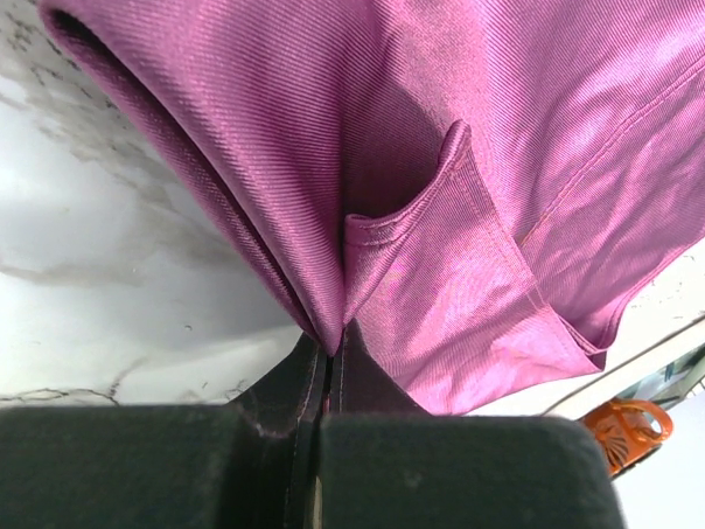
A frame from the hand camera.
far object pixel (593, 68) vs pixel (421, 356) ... pixel (421, 356)
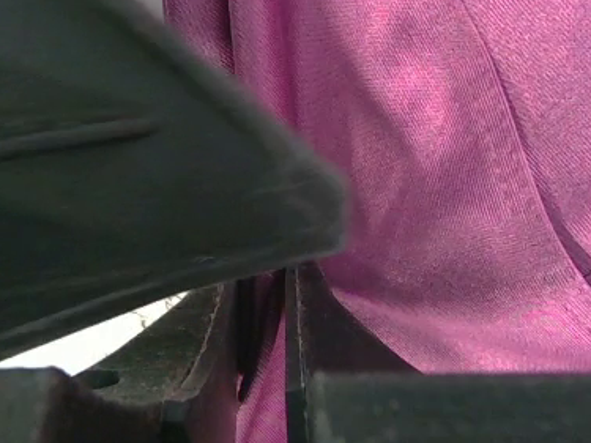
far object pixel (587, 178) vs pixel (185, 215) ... pixel (587, 178)
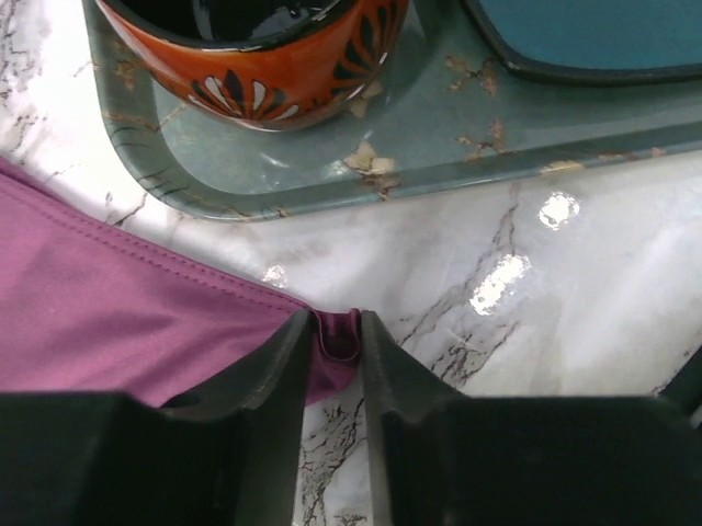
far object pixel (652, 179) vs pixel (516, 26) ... pixel (652, 179)
